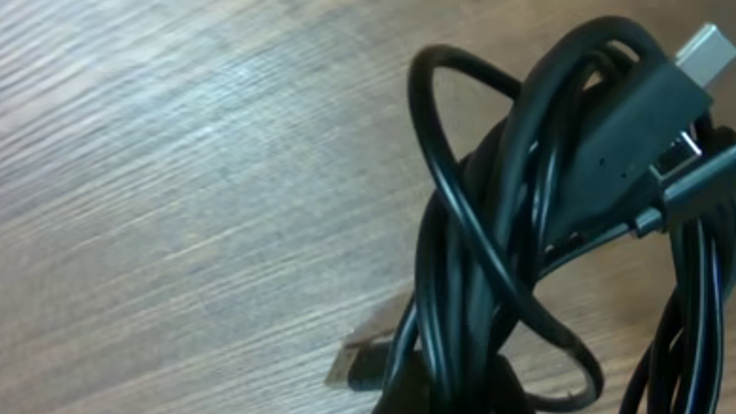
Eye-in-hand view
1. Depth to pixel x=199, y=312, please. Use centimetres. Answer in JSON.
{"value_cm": 21}
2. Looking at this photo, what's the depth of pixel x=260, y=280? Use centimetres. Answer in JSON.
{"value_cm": 20}
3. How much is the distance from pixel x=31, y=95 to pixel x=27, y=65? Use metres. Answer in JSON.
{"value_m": 0.01}
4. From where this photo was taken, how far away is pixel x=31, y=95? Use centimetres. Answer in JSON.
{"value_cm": 20}
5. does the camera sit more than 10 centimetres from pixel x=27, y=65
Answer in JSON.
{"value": true}
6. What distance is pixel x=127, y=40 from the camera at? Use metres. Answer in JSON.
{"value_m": 0.19}
